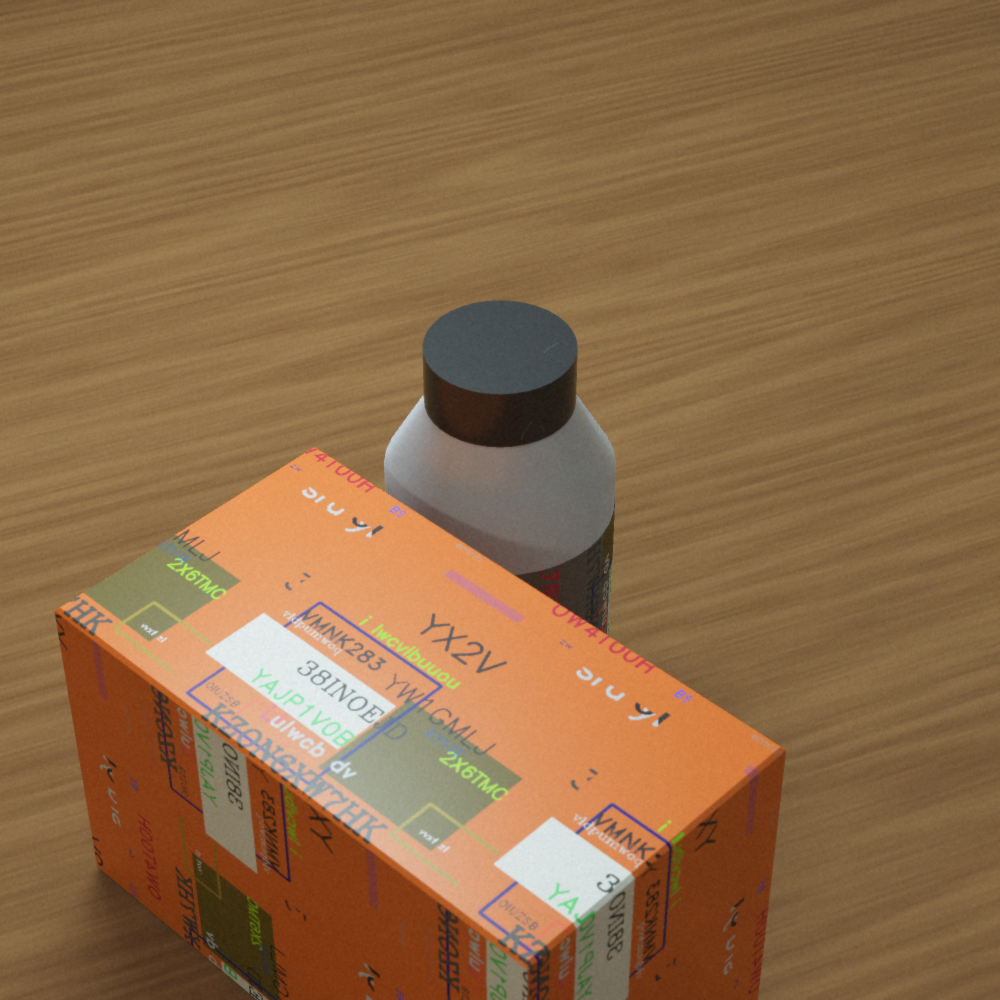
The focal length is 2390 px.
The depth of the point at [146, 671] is 0.43m.
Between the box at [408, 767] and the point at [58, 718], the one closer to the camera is the box at [408, 767].
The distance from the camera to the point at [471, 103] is 0.71m.
